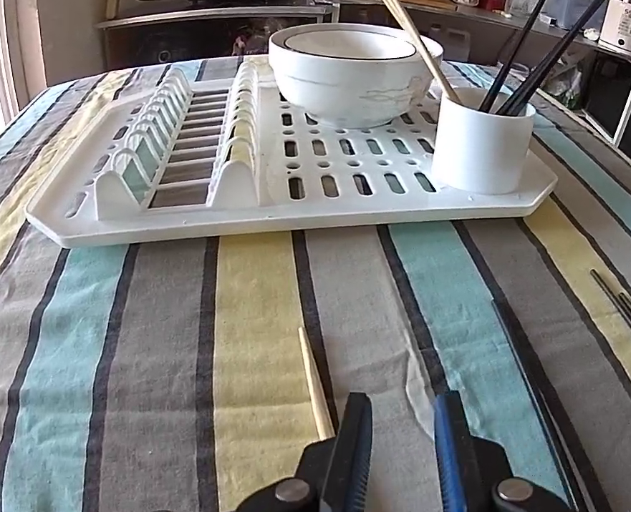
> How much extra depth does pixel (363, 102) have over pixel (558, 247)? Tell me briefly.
Depth-wise, pixel (363, 102) exceeds pixel (558, 247) by 71 millimetres.
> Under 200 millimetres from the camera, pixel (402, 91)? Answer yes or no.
No.
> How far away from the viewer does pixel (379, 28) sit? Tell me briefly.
The distance between the lens and pixel (379, 28) is 414 millimetres.
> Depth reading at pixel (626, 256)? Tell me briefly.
The photo places pixel (626, 256) at a depth of 263 millimetres.
